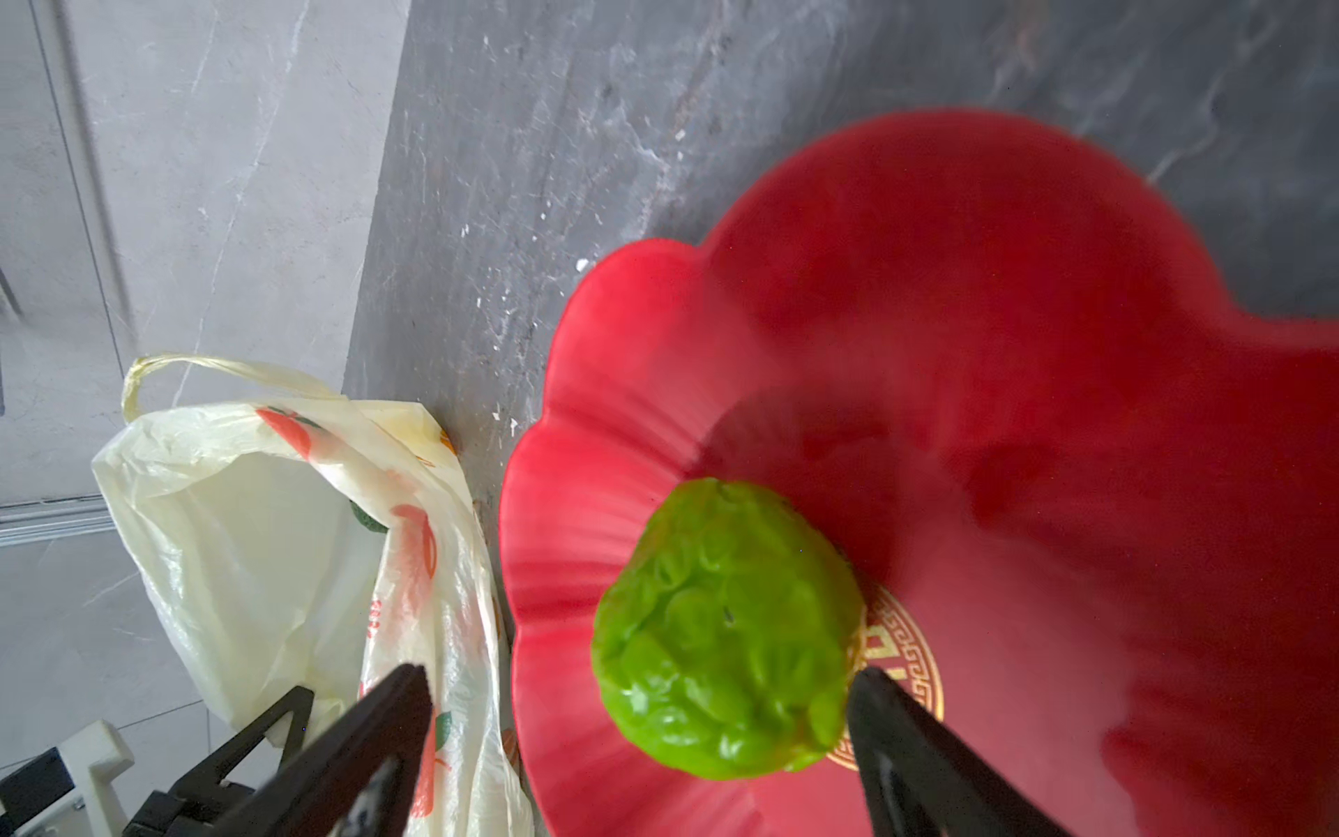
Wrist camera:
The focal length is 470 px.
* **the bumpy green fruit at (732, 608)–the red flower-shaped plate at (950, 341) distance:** 7 cm
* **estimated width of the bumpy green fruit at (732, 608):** 6 cm
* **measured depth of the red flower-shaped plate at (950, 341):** 10 cm
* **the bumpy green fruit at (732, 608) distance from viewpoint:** 11 cm
